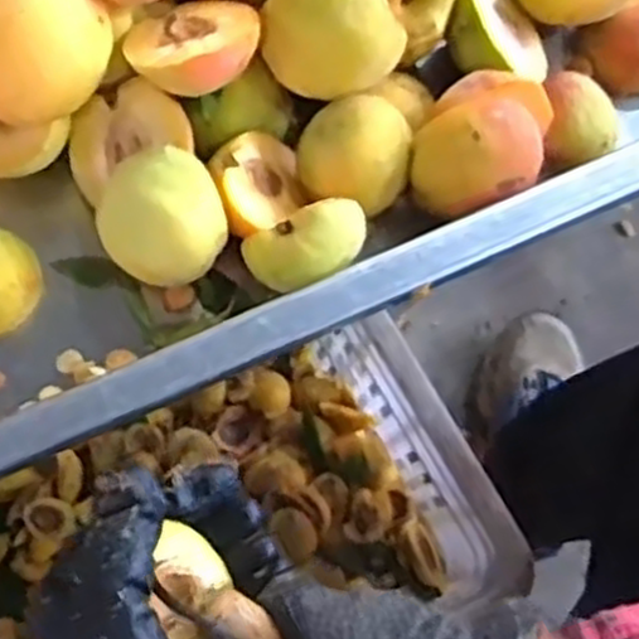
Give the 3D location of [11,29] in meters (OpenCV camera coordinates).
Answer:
(-0.135, -0.128, 0.394)

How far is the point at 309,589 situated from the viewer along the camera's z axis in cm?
34.1

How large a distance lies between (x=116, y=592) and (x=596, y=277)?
0.71 metres

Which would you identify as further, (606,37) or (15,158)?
(606,37)

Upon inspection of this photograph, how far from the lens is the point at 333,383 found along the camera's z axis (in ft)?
2.34

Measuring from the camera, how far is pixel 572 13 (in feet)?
1.61

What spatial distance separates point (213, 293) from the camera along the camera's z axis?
0.45 meters

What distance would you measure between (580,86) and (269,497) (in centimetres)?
32.7

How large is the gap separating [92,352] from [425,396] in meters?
0.23

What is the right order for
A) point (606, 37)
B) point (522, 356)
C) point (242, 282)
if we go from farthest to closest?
point (522, 356), point (606, 37), point (242, 282)

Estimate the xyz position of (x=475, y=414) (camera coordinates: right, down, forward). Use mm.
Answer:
(141, 89, 867)

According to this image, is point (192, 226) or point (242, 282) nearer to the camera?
point (192, 226)

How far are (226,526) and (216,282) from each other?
13.7cm

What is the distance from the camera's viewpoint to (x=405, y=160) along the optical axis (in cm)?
44.4

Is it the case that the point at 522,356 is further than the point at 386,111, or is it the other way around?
the point at 522,356

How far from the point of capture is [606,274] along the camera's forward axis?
93.0 cm

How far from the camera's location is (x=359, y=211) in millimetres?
434

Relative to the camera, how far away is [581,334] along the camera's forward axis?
913mm

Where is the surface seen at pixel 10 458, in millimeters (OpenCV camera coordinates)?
(-134, 60, 378)

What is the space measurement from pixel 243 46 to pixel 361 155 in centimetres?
7.4

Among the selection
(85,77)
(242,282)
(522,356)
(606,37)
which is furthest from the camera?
(522,356)

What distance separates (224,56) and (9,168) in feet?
0.39

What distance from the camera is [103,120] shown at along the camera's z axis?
0.44m
